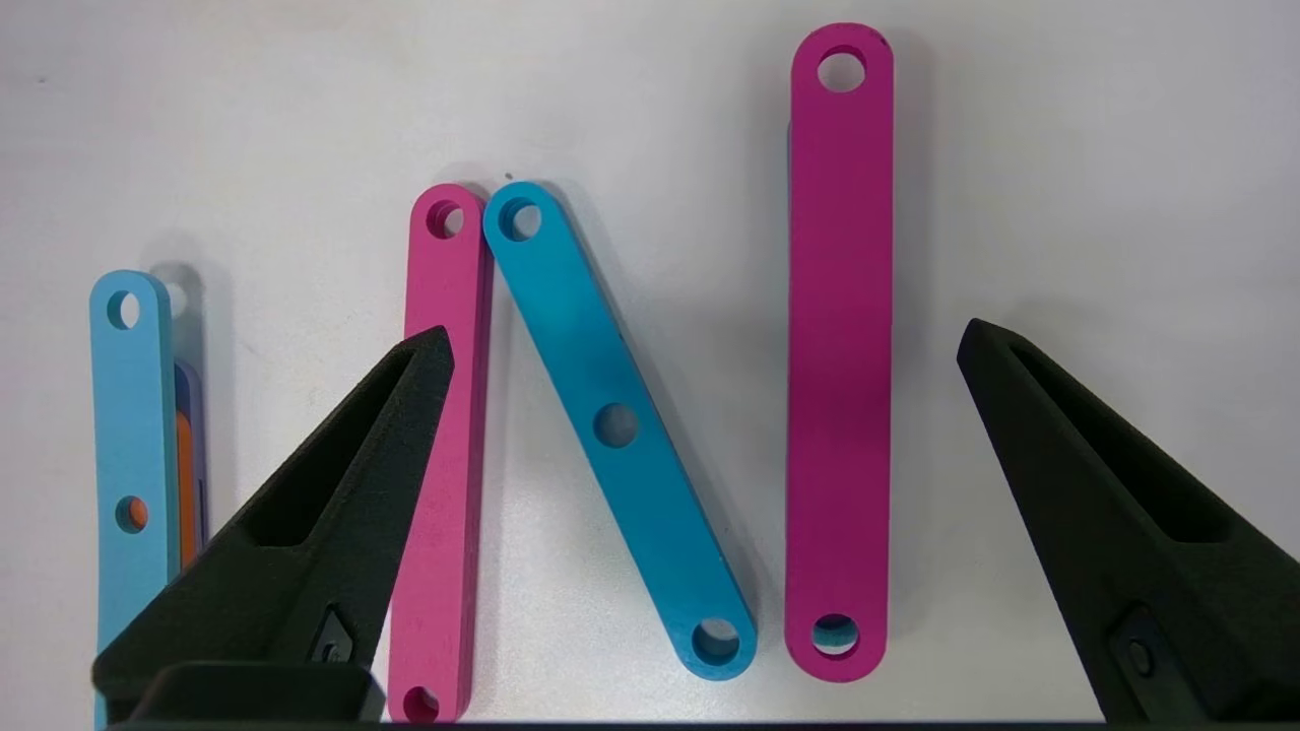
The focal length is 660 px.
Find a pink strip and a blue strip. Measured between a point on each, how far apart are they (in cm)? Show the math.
Pink strip: pixel (841, 120), depth ≈ 13.0 cm
Blue strip: pixel (638, 470), depth ≈ 14.2 cm
Difference across the image ≈ 8.1 cm
Depth difference = 14.2 - 13.0 = 1.2 cm
Total distance = √(difference across the image² + depth difference²) = √(8.1² + 1.2²) = 8.2 cm
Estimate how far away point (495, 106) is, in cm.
15.6
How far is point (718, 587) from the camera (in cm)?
13.8
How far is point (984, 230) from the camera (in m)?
0.137
